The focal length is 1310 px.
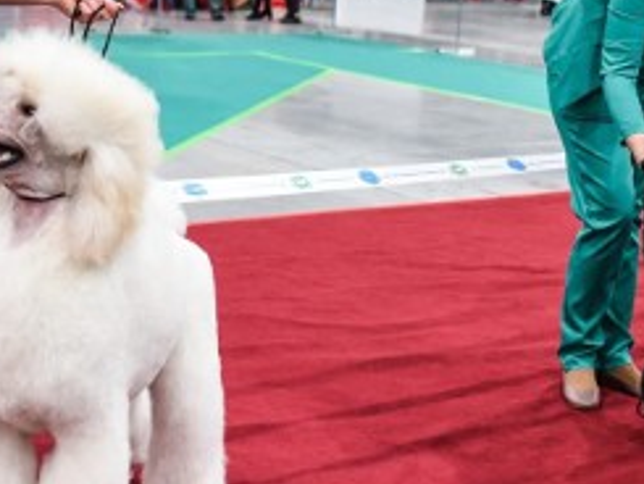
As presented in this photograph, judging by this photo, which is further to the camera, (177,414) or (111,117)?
(177,414)

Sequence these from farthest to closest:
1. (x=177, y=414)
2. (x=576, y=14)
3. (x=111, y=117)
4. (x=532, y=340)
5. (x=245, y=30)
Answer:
(x=245, y=30) → (x=532, y=340) → (x=576, y=14) → (x=177, y=414) → (x=111, y=117)

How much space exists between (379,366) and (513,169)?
10.3 ft

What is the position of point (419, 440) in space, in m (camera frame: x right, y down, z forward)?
(0.24, 0.49, 3.29)

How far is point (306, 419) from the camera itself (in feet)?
11.2

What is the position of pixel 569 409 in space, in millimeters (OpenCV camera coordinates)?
(668, 451, 3533)

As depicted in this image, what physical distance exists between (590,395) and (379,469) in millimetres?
721

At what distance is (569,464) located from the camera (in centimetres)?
318

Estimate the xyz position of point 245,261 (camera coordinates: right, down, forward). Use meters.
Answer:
(-0.28, 0.07, 4.86)

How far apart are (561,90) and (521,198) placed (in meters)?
2.79

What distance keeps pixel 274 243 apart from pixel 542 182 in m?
2.08

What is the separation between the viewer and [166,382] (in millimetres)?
2521

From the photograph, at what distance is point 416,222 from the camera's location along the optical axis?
5.63m

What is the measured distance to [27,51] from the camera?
6.97 ft

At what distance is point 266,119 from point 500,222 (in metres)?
2.74

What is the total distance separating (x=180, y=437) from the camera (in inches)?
103

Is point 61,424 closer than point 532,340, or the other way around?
point 61,424

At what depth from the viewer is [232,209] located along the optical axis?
573cm

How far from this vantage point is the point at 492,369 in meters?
3.82

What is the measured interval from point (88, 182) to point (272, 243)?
10.1 feet

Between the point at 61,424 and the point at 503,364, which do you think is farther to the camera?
the point at 503,364

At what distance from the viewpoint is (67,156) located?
2.12 meters

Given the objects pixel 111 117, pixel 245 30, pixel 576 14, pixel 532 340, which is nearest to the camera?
pixel 111 117
